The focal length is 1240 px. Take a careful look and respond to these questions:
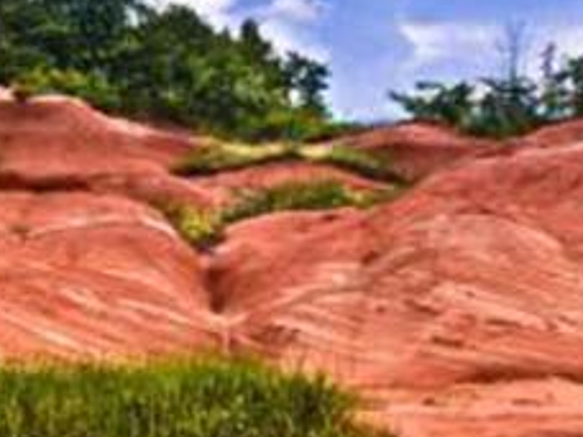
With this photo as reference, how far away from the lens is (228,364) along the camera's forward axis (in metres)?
8.32

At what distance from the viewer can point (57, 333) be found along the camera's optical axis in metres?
10.8

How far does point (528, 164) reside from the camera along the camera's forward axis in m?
14.3

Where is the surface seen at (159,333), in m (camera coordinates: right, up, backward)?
(-1.18, -1.03, -11.17)

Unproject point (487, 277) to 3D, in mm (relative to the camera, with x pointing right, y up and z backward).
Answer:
(1736, -516, -11467)

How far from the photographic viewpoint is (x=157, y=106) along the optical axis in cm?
2214

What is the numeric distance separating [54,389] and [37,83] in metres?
14.3

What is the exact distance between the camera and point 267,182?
18.4 metres

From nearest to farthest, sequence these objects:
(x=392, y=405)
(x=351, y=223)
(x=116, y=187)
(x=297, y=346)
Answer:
(x=392, y=405)
(x=297, y=346)
(x=351, y=223)
(x=116, y=187)

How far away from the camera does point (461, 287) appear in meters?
11.3

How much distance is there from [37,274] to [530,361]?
452 cm

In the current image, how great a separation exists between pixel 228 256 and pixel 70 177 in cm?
338

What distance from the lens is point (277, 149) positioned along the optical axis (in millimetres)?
19796

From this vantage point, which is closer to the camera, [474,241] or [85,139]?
[474,241]

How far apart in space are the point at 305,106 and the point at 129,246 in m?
15.7

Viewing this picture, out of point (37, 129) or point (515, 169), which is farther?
point (37, 129)

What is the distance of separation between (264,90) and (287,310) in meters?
13.8

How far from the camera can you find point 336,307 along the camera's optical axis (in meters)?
11.3

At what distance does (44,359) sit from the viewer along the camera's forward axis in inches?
391

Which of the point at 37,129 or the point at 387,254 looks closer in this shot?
the point at 387,254

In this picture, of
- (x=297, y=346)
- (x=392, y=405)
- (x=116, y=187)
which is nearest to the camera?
(x=392, y=405)

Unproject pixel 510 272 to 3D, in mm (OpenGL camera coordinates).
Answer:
(1947, -471, -11518)

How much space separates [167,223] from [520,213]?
416 cm
